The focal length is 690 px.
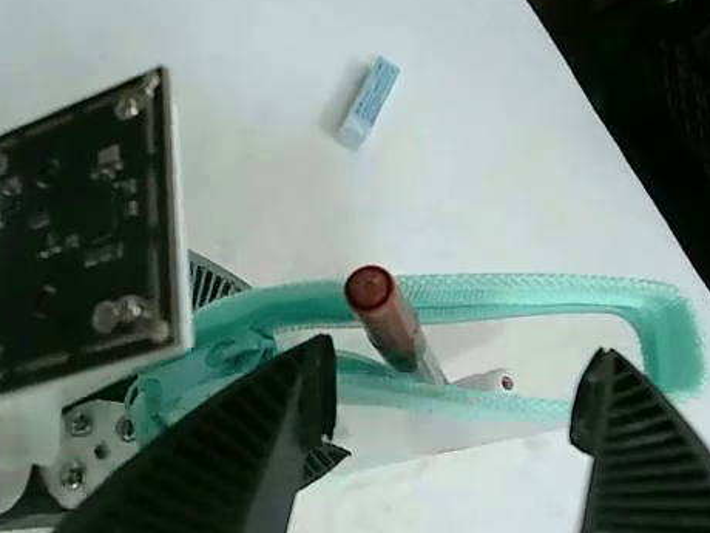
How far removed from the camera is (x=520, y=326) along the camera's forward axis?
1.346 feet

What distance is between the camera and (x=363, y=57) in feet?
1.410

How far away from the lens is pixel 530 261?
1.405 ft

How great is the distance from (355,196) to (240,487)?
12.05 inches

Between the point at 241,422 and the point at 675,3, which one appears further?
the point at 675,3

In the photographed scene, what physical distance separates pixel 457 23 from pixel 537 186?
0.407 ft

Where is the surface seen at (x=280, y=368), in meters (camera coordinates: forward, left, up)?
(0.129, 0.014, -0.019)

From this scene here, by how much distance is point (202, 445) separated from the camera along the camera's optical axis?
106 mm

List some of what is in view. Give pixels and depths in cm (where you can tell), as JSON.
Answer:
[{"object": "eraser", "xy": [368, 101], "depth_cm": 40.5}, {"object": "pouch", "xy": [559, 291]}, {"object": "pen", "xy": [374, 297], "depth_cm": 13.7}]

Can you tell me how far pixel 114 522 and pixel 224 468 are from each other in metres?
0.017

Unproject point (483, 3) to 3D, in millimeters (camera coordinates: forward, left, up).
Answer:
(484, -91, 185)

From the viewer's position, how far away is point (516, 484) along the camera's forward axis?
0.377m

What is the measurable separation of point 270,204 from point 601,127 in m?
0.256

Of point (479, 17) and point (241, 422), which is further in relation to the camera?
point (479, 17)

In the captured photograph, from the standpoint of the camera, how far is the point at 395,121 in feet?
1.389

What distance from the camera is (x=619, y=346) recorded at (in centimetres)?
43.4

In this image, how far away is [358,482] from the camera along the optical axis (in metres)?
0.345

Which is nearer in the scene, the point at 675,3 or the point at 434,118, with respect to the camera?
the point at 434,118
